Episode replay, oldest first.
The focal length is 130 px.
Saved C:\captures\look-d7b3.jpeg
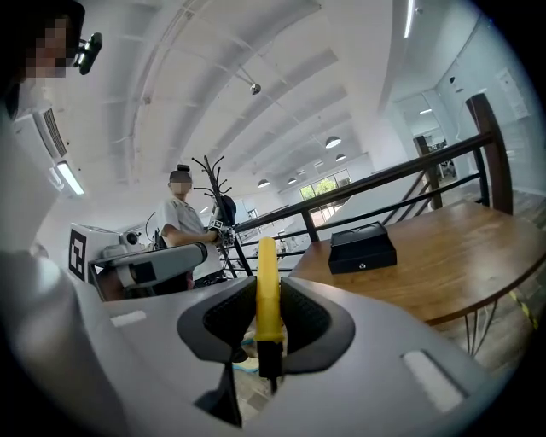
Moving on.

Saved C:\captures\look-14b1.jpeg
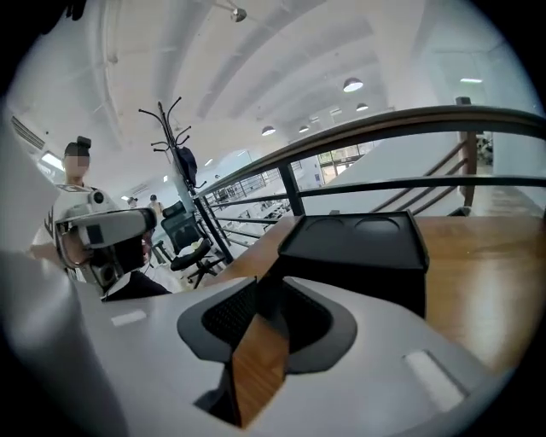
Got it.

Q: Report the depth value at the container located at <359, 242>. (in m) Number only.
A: 0.192
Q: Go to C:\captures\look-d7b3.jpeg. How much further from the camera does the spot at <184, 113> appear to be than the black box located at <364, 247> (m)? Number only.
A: 1.545
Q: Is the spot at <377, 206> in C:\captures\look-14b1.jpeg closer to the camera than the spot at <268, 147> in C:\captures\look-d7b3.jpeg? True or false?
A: true
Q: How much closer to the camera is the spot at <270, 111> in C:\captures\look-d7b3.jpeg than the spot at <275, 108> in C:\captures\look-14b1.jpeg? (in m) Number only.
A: 1.147
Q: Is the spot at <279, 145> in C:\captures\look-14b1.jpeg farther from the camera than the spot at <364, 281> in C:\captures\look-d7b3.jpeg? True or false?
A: true
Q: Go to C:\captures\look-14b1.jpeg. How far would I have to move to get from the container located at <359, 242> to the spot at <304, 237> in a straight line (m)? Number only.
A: 0.108
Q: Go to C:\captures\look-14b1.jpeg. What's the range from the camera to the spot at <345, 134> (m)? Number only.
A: 0.343
